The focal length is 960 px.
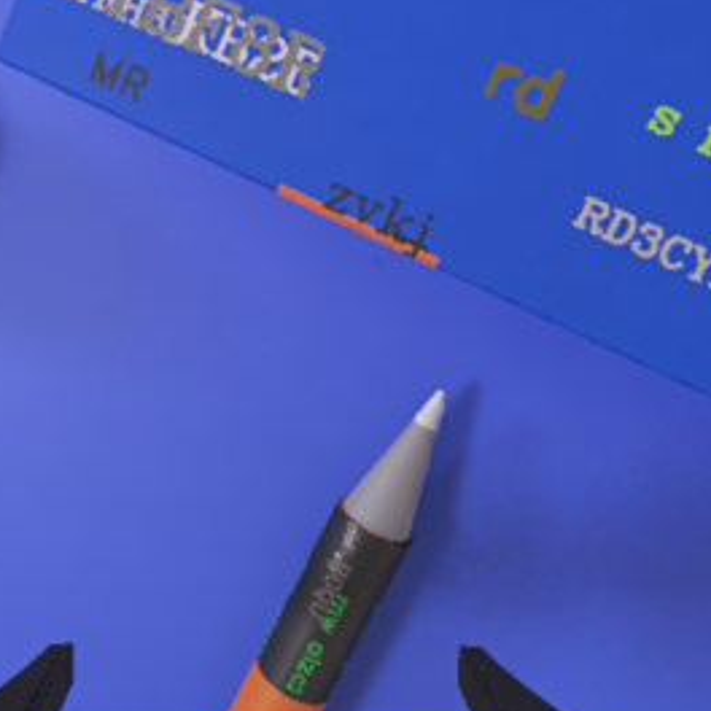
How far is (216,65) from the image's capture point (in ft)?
0.518

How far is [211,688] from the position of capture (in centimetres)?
21.3

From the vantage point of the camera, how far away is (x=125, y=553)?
21.1 cm

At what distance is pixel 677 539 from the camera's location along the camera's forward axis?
7.73 inches

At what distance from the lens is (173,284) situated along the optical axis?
0.660 feet

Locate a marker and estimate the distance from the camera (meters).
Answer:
[340,585], 0.189 meters

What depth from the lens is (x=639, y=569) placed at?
19.8cm

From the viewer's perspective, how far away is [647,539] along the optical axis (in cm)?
19.7
